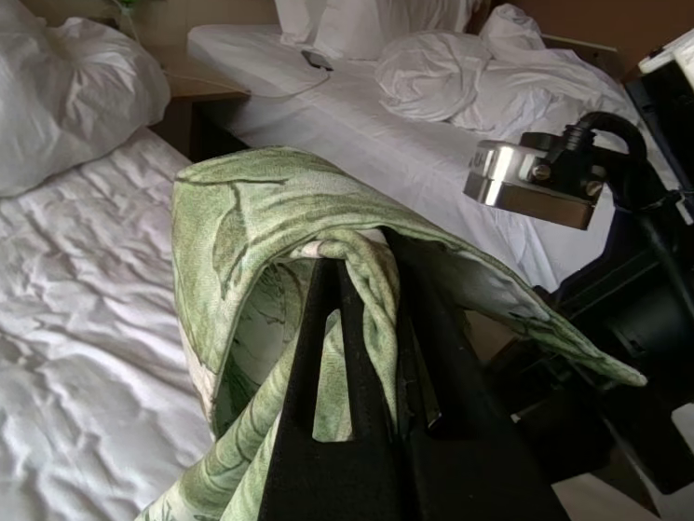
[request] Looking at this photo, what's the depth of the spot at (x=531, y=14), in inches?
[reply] 93.8 inches.
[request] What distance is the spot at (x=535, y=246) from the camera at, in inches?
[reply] Somewhere near 49.4 inches.
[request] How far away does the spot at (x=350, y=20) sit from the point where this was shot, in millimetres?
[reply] Roughly 1908 millimetres.
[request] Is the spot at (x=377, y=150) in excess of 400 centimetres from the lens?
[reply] No.
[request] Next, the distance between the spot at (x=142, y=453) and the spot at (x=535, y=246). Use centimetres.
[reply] Estimated: 92.7 centimetres.
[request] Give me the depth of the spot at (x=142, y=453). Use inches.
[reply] Its depth is about 22.1 inches.
